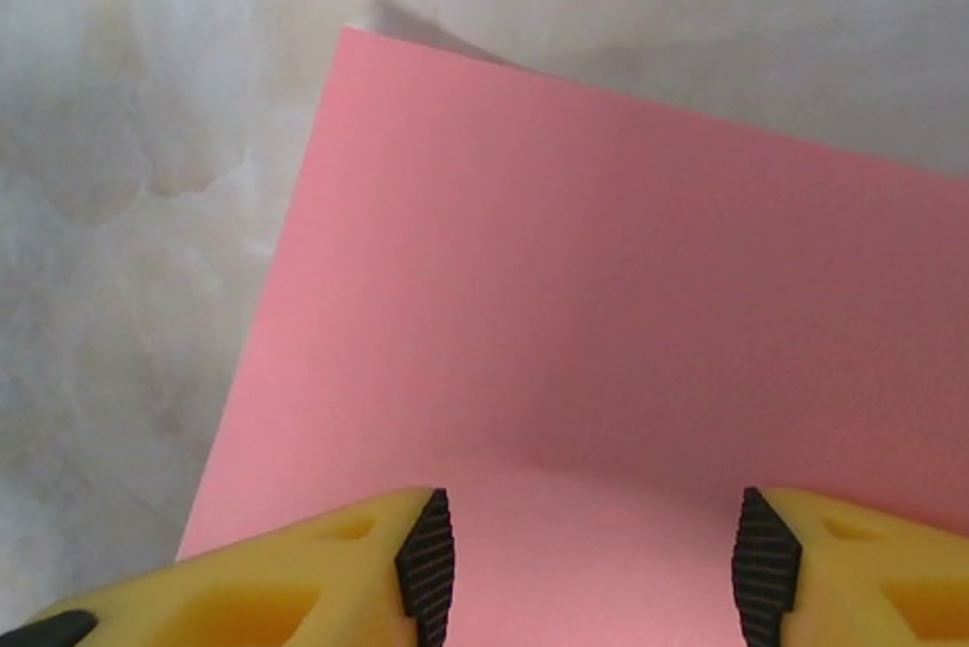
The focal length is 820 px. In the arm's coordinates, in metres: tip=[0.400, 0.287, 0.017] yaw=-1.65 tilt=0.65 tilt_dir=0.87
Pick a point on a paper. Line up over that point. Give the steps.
Paper: pixel (701, 315)
Spot straight below the gripper: (628, 507)
Error right in the image ≈ 0.009 m
Error up in the image ≈ 0.025 m
Image right, in the arm's axes = (cos(yaw), sin(yaw)) = (cos(-1.65), sin(-1.65)) = (-0.079, -0.997)
Image up, in the arm's axes = (-sin(yaw), cos(yaw)) = (0.997, -0.079)
Move = error right × image right + error up × image up = 0.009 × (-0.079, -0.997) + 0.025 × (0.997, -0.079) = (0.024, -0.011) m
Target = tip + move = (0.400, 0.287) + (0.024, -0.011) = (0.424, 0.276) m
Length of the move = √(0.024² + (-0.011)²) = 0.026 m
Already lined up (within 0.02 m)? 0.026 ≥ 0.02, so no
